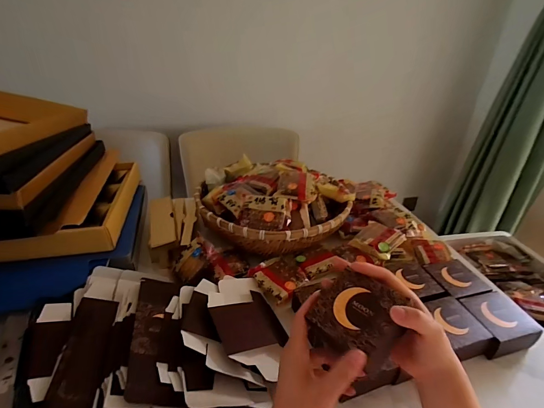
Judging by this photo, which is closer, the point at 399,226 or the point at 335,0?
the point at 399,226

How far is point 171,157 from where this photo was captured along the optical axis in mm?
1101

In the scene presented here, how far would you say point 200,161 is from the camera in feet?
3.646

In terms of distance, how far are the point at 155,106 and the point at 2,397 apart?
125.2cm

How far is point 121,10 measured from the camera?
1.294 meters

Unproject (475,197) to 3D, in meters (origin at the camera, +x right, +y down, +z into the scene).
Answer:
(0.853, -0.027, 1.297)

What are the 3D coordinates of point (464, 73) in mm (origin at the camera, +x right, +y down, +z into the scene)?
(862, -585, 1388)

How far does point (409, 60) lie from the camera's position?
4.562 feet

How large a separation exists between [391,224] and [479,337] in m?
0.283

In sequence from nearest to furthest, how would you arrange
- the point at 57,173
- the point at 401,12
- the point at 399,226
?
the point at 57,173, the point at 399,226, the point at 401,12

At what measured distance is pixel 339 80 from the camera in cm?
147.7

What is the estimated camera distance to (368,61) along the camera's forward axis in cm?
141.5

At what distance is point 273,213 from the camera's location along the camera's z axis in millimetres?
599

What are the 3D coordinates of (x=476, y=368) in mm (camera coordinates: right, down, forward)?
(319, 257, 482)

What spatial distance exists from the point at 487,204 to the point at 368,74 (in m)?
0.765

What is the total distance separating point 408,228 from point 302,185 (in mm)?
268

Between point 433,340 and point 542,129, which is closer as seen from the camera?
point 433,340

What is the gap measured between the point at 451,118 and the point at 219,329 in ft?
5.035

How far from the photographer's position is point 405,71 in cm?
141.8

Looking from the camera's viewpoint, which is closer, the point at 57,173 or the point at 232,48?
the point at 57,173

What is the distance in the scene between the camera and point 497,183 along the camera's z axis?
1.225 meters

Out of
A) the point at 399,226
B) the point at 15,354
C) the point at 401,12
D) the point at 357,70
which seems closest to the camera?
the point at 15,354

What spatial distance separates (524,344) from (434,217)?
1263 millimetres
